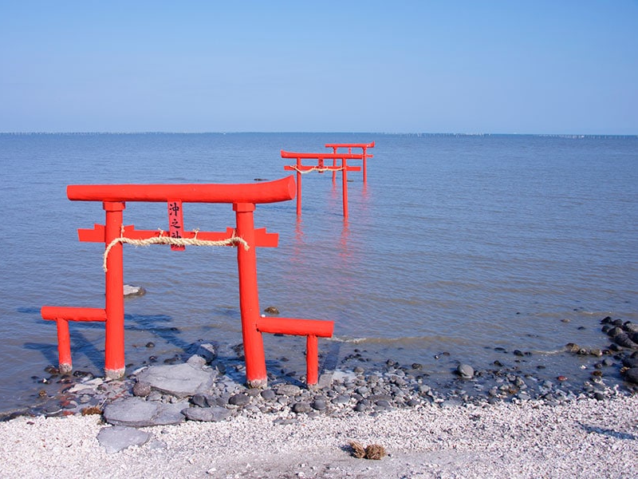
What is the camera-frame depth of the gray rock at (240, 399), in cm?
715.6
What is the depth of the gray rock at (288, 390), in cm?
747.7
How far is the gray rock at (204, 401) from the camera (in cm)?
708.8
